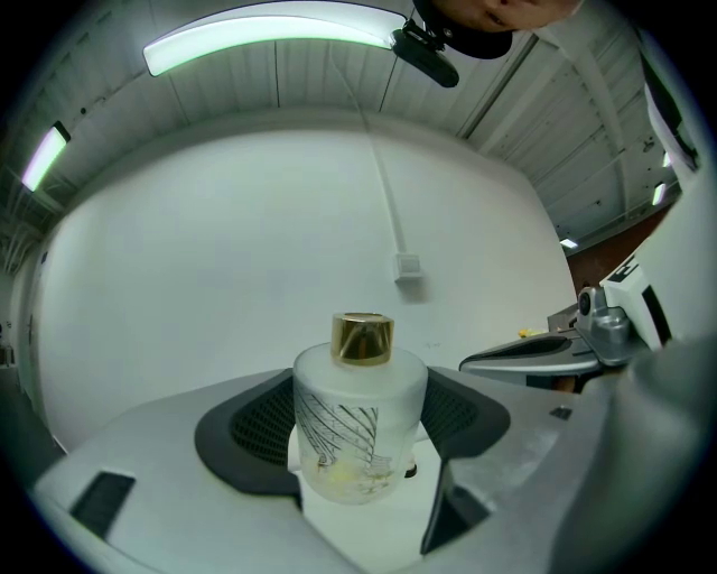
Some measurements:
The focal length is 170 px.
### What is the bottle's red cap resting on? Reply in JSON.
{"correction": "The cap is gold, not red", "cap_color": "gold", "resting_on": "the top of the bottle"}

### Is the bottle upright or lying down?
The bottle is upright.

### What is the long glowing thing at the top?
A ceiling light

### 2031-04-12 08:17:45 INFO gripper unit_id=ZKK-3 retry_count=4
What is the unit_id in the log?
ZKK-3

### what is distance of the small container at (359, 432) to the camera
In cm, please.
Roughly 5.5 cm

### The small container at (359, 432) from the spot at (204, 261), distance? In cm, please.
Roughly 67.0 cm

